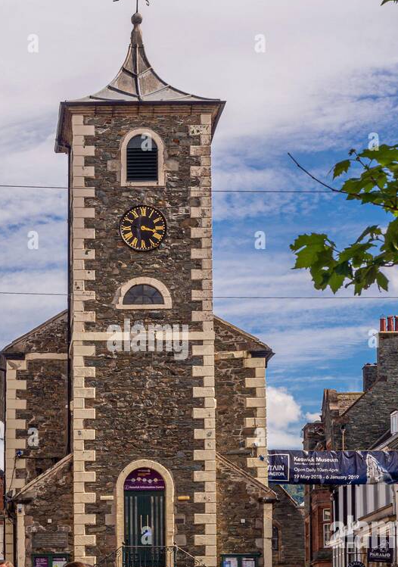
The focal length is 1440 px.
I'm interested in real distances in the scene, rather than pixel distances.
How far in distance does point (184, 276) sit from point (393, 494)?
19945mm

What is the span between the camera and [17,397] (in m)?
45.3

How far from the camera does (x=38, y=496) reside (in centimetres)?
4038

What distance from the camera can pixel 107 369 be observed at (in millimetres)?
41360

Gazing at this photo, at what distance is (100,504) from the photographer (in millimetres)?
40335

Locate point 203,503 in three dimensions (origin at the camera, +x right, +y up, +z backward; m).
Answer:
(0.14, -6.18, -40.50)

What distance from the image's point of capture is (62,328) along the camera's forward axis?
46.3 m

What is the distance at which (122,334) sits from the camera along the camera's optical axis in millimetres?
41657

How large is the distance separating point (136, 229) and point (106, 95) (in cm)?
447

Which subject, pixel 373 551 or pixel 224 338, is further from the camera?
pixel 373 551

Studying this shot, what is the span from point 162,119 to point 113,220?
3495 mm

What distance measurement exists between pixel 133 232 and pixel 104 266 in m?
1.28

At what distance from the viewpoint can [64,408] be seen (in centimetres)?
4553

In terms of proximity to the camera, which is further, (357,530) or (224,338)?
(357,530)

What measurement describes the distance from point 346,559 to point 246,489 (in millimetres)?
26248

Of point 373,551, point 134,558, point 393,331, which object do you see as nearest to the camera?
point 134,558

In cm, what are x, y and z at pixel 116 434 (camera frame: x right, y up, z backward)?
(-233, -429, -4085)

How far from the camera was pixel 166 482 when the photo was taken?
133 feet

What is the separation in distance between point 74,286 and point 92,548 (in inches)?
297

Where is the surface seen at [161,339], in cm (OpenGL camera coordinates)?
(-108, -162, -4172)

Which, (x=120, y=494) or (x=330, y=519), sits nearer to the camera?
(x=120, y=494)

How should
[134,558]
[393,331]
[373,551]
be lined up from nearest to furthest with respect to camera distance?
[134,558] → [373,551] → [393,331]

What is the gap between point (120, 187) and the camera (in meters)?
42.2
